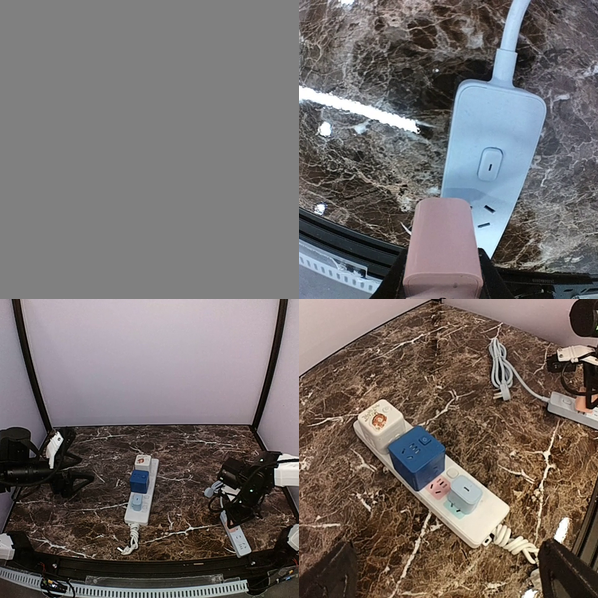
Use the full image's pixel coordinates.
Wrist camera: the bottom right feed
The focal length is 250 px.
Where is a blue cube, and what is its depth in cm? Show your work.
Pixel: (416, 455)
Opposite edges: (401, 435), (435, 478)
Size in pixels = sqrt((435 - 401)^2 + (478 - 435)^2) = 55 px
Actual size ≈ 7.9 cm
Distance = focal length * actual size / size in pixels = 250 * 7.9 / 55 = 35.9 cm
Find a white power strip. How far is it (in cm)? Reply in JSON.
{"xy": [491, 517], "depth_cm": 33.3}
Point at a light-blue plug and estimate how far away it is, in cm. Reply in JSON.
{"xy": [464, 493], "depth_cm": 31.1}
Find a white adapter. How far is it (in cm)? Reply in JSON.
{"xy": [380, 420], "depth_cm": 36.4}
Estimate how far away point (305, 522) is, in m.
0.338
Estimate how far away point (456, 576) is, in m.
0.304
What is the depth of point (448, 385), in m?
0.552
